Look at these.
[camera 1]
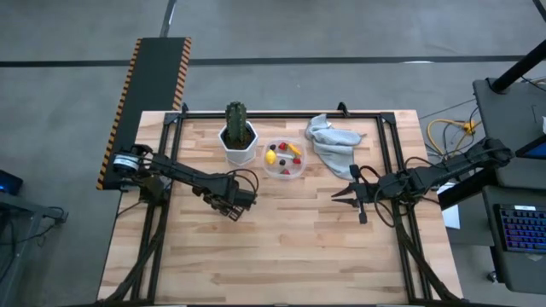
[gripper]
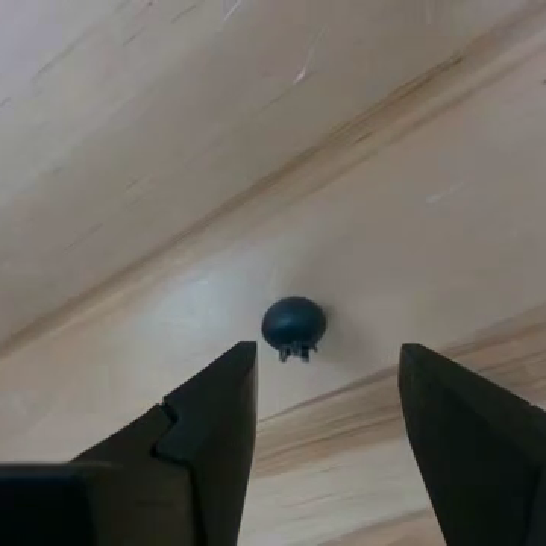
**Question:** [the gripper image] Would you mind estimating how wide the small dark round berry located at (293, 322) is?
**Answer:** 0.016 m

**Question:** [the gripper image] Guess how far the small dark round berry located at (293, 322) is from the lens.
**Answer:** 0.122 m

